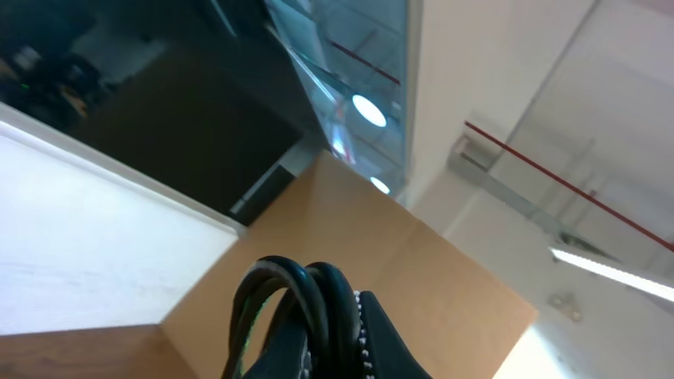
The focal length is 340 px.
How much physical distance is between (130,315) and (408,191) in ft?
7.736

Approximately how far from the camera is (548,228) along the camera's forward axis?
10.711 feet

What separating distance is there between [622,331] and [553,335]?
569 mm

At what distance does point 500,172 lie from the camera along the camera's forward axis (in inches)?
130.30

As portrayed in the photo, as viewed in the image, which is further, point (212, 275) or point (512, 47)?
point (512, 47)

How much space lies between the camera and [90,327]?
2.664ft

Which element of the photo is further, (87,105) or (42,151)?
(87,105)

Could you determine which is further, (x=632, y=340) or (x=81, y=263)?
(x=632, y=340)

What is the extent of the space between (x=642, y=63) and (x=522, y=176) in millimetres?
1461

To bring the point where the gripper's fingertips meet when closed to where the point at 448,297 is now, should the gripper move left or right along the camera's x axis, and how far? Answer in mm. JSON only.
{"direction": "right", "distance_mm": 304}

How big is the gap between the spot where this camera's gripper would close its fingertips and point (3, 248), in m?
0.696

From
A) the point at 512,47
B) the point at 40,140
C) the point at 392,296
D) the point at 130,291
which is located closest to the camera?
the point at 40,140

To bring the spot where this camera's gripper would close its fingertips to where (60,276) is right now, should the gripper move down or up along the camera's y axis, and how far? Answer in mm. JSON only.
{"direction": "down", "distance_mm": 134}

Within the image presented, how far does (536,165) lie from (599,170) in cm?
46.2

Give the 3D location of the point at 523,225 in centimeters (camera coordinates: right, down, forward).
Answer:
(183.0, 35.7, 337.7)

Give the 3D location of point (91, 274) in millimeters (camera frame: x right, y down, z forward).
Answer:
(-521, 177, 711)

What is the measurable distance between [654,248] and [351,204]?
2.990 metres

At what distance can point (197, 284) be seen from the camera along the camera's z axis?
1.071m

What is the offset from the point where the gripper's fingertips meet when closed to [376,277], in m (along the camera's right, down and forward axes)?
(0.109, 0.221, 0.901)

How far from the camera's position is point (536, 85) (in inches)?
83.98

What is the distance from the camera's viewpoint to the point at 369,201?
1.075m

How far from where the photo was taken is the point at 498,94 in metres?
2.418

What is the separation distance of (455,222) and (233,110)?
3023 millimetres

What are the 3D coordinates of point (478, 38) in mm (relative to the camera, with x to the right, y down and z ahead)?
(682, -742, 1666)

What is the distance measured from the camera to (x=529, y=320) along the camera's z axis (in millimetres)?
909

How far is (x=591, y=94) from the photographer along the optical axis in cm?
218.2

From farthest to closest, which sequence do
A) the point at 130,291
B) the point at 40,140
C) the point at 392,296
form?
the point at 392,296
the point at 130,291
the point at 40,140
